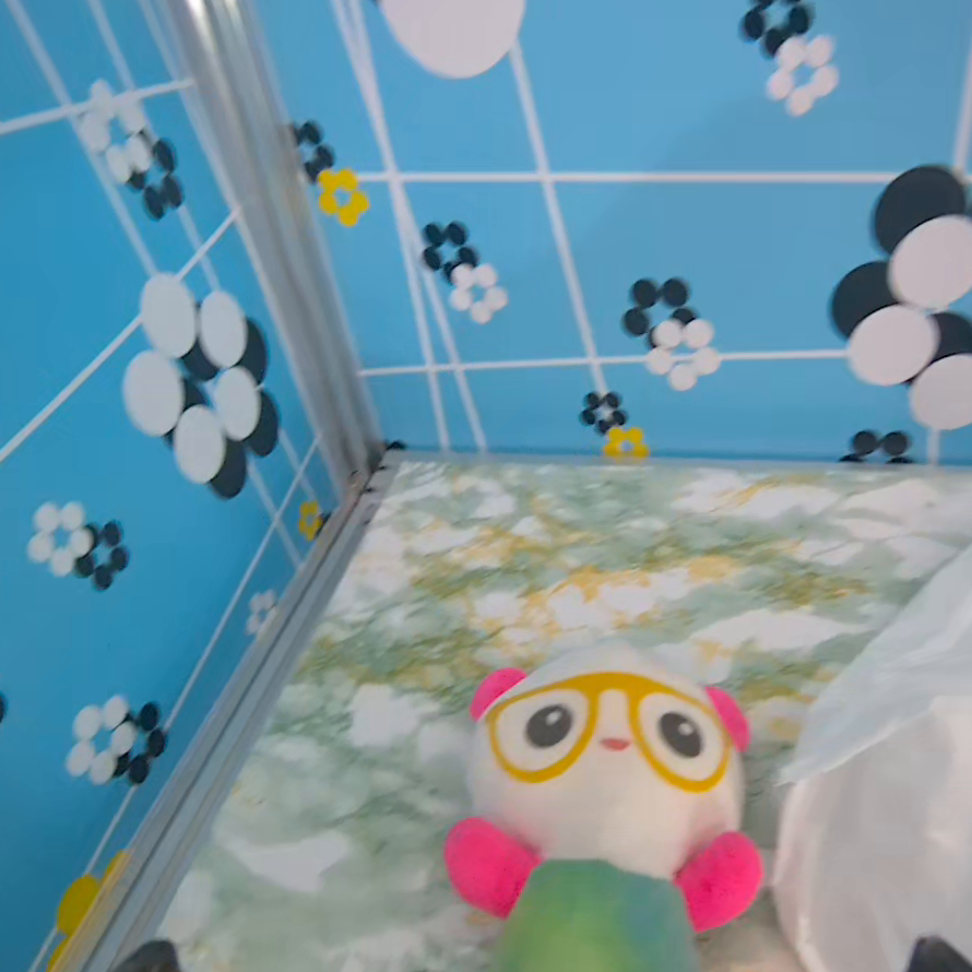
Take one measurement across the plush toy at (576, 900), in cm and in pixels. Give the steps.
Real size ≈ 11.3 cm
Edges: (474, 906), (758, 890)
Size in the image = √((758 − 474)² + (906 − 890)²) = 284 px
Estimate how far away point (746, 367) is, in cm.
54.6
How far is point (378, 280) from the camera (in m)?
0.560
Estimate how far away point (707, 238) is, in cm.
49.5
